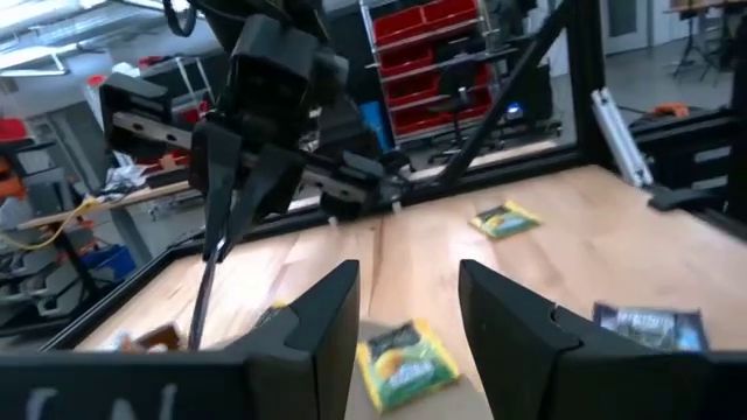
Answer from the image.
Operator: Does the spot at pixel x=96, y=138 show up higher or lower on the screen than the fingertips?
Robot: higher
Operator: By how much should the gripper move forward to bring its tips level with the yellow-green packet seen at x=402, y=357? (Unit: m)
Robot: 0.139
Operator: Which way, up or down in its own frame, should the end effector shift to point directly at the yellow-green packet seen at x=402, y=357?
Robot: down
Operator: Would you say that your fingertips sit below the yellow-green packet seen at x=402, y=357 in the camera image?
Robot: no
